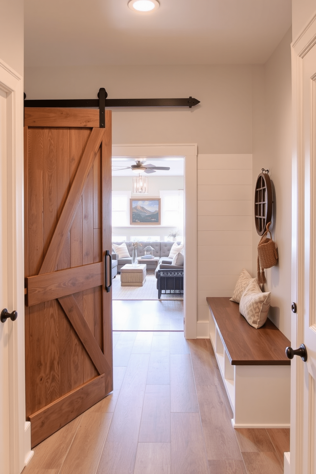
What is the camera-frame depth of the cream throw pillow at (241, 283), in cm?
366.8
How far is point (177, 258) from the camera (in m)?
6.492
